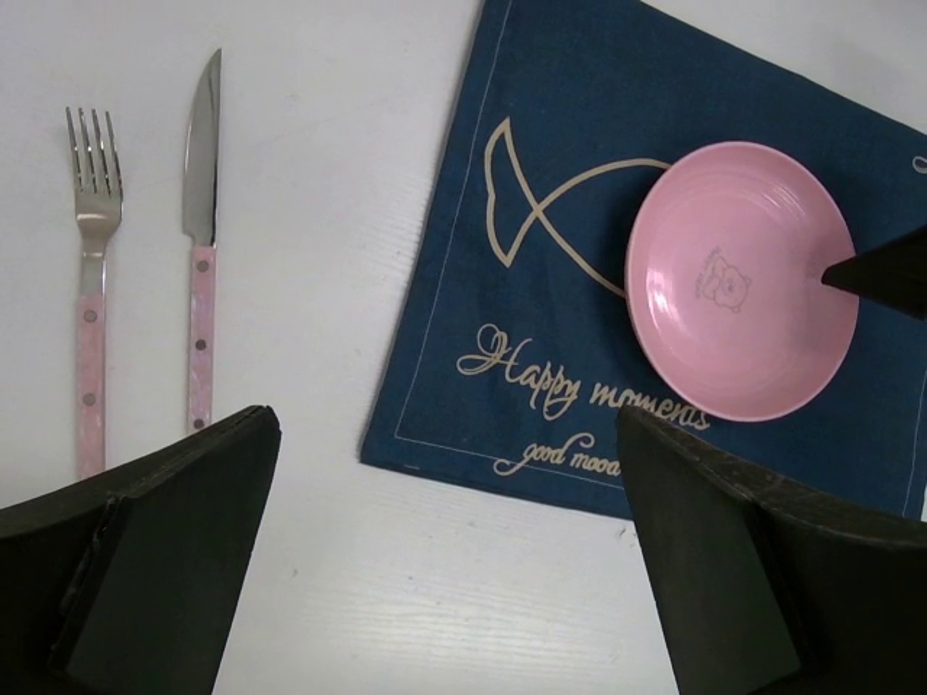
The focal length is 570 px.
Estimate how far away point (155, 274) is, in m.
0.32
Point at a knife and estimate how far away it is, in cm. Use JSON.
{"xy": [200, 162], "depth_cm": 33.2}
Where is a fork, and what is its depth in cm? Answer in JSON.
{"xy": [97, 177], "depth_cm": 31.6}
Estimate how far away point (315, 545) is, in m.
0.34
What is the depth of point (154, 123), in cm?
32.6
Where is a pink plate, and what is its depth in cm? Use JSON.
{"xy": [739, 232], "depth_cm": 42.3}
